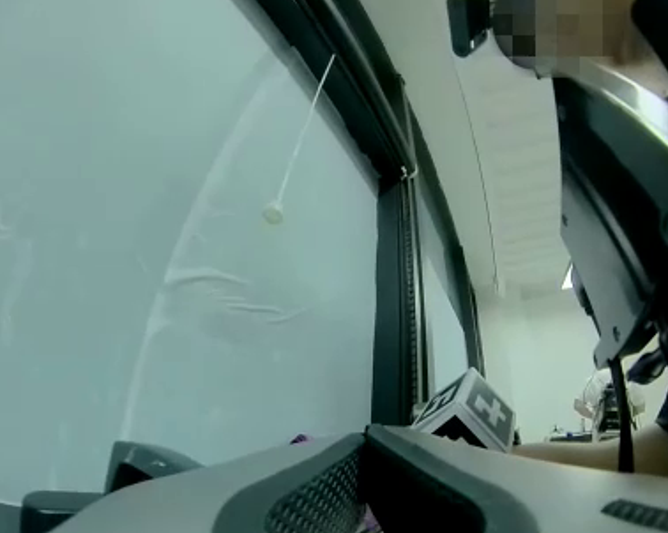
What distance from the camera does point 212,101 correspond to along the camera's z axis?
0.958 feet

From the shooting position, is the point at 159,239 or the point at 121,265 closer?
the point at 121,265

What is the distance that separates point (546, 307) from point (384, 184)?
321.2cm

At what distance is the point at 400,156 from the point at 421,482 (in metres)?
0.75

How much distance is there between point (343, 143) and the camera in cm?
61.0

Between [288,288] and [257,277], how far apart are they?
0.174 feet

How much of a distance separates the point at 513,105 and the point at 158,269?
6.854ft

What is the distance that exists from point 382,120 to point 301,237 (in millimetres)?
425

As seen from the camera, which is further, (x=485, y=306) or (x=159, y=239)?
(x=485, y=306)

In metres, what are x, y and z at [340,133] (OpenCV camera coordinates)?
(0.010, -0.314, 0.606)

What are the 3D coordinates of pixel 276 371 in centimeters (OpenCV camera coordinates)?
(-6.6, 11.6, 28.2)

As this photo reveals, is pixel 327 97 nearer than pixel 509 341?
Yes

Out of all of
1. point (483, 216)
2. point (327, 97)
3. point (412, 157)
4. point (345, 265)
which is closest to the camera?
point (345, 265)

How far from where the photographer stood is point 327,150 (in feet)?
1.74

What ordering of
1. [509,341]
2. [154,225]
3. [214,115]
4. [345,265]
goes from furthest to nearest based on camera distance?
[509,341] → [345,265] → [214,115] → [154,225]

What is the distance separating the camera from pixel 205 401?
0.666 feet

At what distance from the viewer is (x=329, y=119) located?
0.57 meters

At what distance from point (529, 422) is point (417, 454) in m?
3.31

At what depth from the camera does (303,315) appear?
0.35 metres

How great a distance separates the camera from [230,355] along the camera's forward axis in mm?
239

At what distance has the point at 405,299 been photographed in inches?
20.46

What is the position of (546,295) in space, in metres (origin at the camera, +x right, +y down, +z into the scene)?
(2.669, 0.299, 2.743)

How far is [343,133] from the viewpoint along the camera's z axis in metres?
0.62
